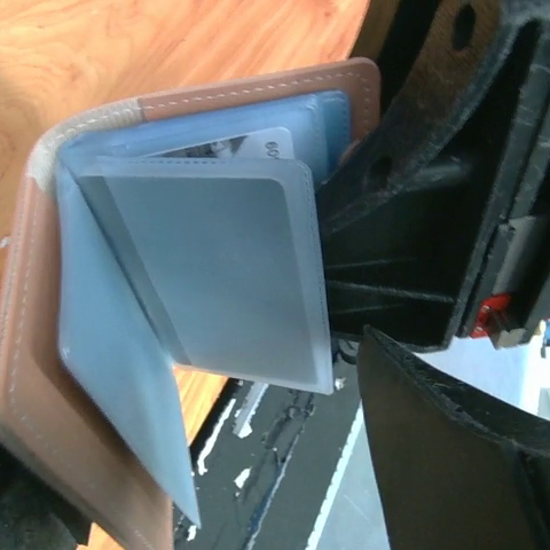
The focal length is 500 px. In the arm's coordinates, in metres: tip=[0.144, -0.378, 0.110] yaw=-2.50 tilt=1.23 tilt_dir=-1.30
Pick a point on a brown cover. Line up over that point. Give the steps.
Brown cover: at (42, 417)
Where the gripper would land: (241, 338)
Offset right in the image ~ -0.069 m
Offset up in the image ~ -0.019 m
Image right, in the arm's axes = (cos(yaw), sin(yaw)) = (cos(-2.50), sin(-2.50)) = (-0.801, -0.598)
Image up, in the arm's axes = (-sin(yaw), cos(yaw)) = (0.598, -0.801)
Move = offset right * image right + offset up * image up = -0.069 * (-0.801, -0.598) + (-0.019) * (0.598, -0.801) = (0.044, 0.056) m
New position = tip + move = (0.144, -0.378) + (0.044, 0.056) = (0.188, -0.322) m
Distance to move = sqrt(0.044**2 + 0.056**2) = 0.071 m
Lined up already (within 0.02 m)? 0.071 >= 0.02, so no
